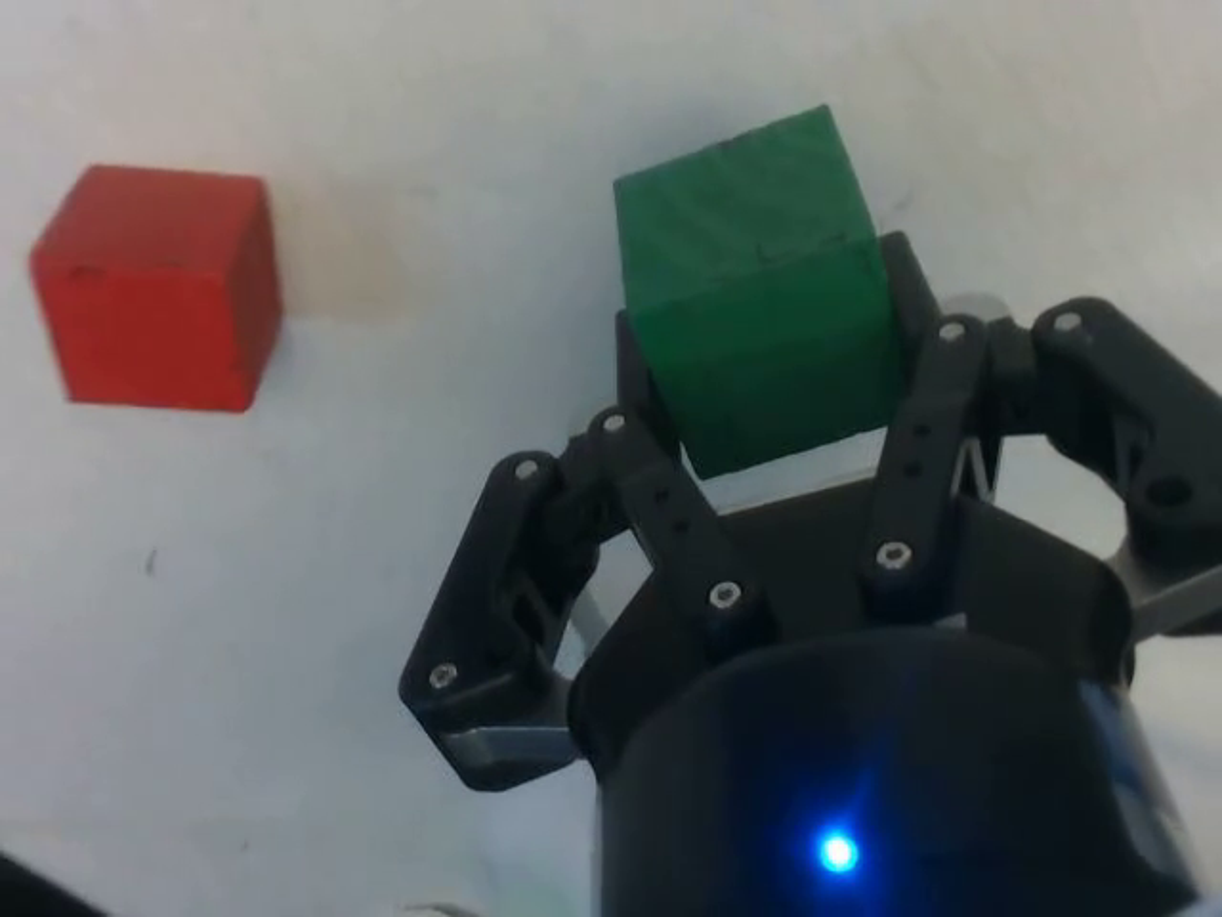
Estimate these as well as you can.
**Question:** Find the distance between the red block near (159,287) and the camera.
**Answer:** 29.7cm

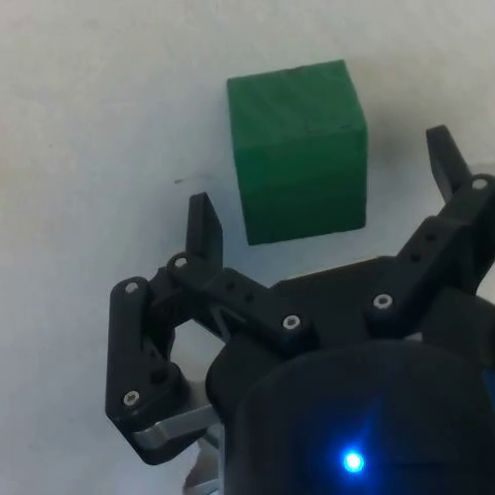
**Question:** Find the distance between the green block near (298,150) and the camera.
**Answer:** 22.3cm

